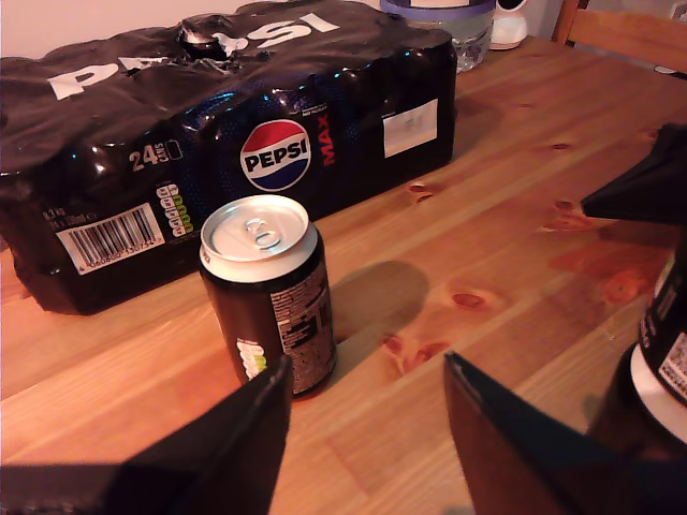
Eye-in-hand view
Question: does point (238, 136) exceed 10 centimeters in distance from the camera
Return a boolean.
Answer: True

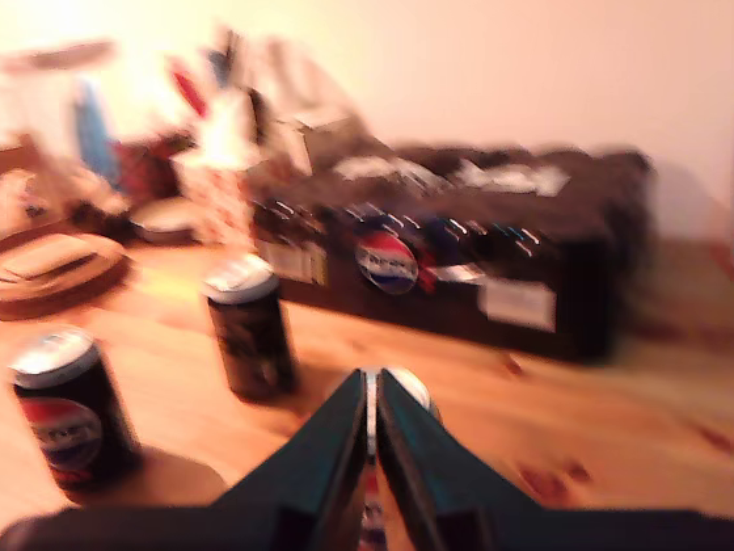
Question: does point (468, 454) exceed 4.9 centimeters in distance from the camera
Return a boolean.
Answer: True

